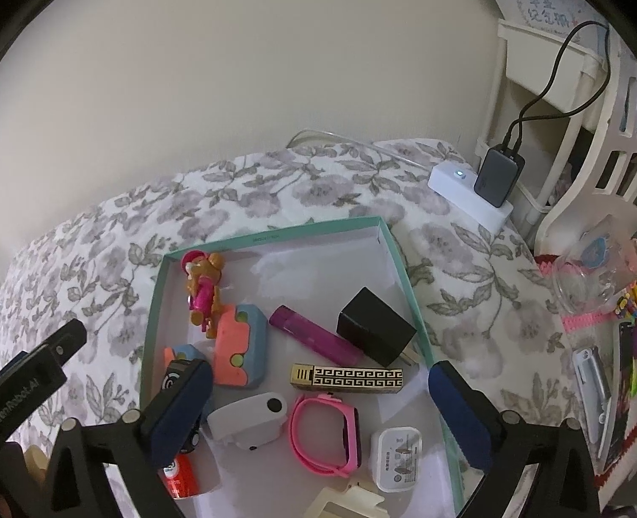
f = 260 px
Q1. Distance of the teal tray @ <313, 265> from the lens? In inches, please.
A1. 10.0 inches.

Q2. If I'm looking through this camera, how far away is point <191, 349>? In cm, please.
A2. 18.8 centimetres.

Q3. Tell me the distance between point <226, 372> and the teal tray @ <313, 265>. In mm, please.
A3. 129 millimetres.

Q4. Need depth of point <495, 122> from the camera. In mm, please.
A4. 389 millimetres.

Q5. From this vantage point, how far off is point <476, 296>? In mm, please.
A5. 223 millimetres.

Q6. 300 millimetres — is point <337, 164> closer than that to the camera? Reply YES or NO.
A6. NO.

